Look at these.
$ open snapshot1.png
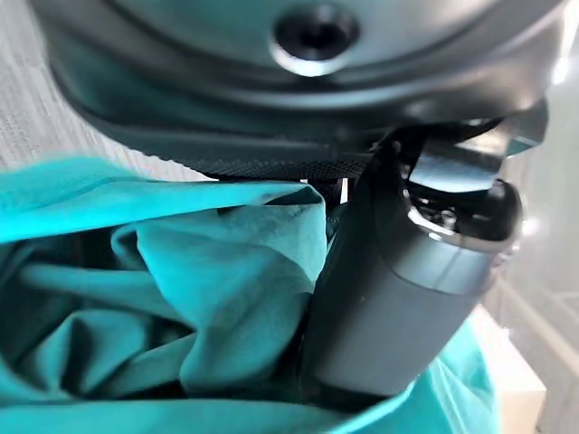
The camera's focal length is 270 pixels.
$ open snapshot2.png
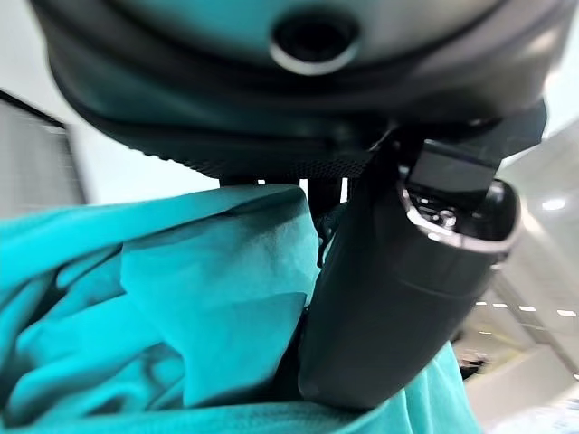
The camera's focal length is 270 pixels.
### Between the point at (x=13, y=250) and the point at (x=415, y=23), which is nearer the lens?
The point at (x=415, y=23).

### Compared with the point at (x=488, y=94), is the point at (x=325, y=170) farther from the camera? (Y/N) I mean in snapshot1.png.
Y

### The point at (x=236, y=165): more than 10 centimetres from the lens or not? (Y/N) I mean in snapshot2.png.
N

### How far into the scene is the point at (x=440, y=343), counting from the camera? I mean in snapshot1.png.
It's about 7.4 centimetres away.

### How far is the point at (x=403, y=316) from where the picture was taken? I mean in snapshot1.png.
6.9 centimetres.

